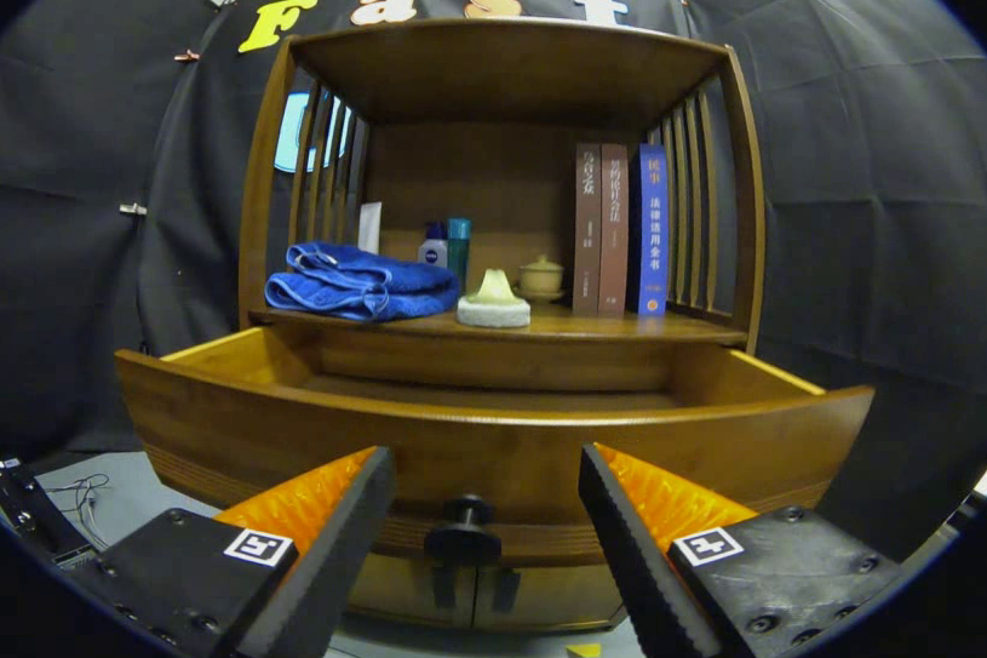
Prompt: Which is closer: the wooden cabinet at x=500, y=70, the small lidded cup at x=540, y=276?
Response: The wooden cabinet, it seems.

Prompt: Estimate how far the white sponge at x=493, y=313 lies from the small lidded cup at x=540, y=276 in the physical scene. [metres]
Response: Somewhere around 0.254 m.

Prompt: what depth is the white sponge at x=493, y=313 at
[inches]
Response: Depth: 14.8 in.

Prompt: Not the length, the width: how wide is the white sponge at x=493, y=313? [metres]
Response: It's about 0.064 m across.

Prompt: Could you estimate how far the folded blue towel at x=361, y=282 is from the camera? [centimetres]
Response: The folded blue towel at x=361, y=282 sits about 40.2 cm away.

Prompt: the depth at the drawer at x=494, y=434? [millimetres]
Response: Looks like 173 mm.

